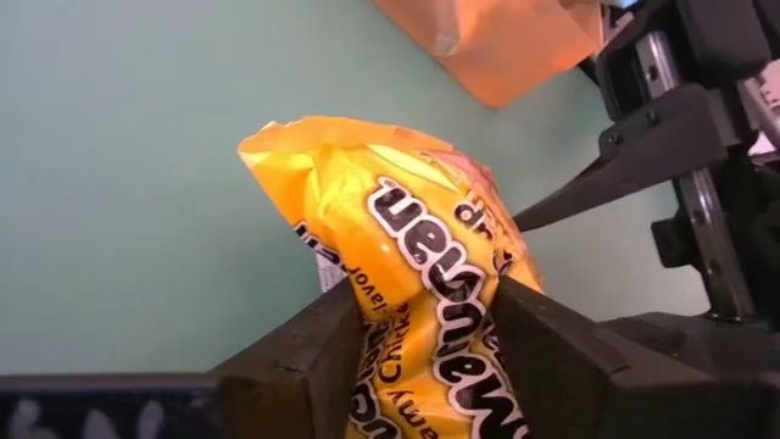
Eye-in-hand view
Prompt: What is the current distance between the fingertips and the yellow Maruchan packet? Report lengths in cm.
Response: About 3.6 centimetres from the yellow Maruchan packet.

